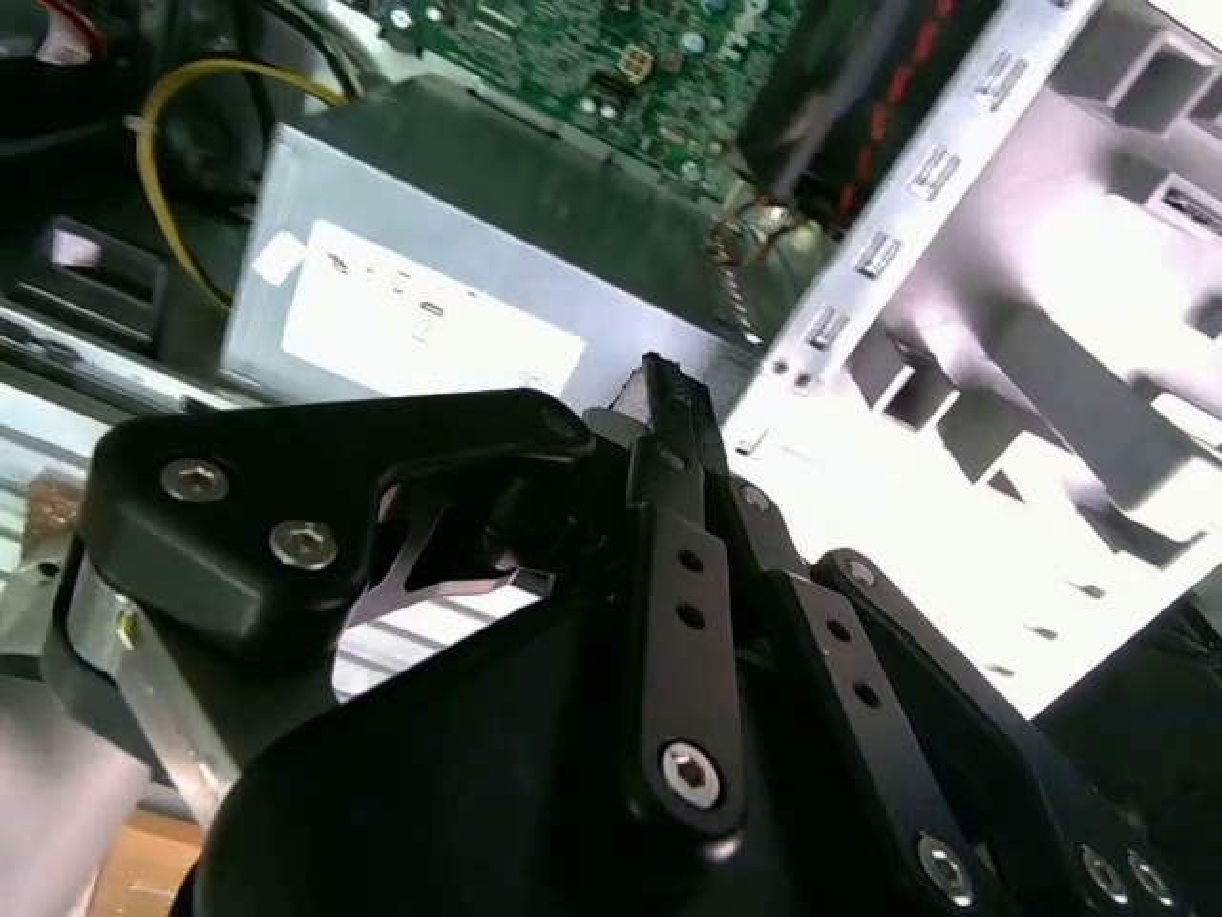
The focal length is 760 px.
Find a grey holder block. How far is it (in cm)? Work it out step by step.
Position in the image: (1156, 472)
Endpoints: (1081, 457), (1134, 394)
Span in the image = sqrt((1134 - 1081)^2 + (457 - 394)^2) = 82 px
Real span ≈ 2.9 cm
Distance = focal length * real span / span in the image = 760 * 2.9 / 82 = 26.9 cm
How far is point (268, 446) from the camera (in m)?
0.086
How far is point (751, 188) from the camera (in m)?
0.302
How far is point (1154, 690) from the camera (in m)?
1.654
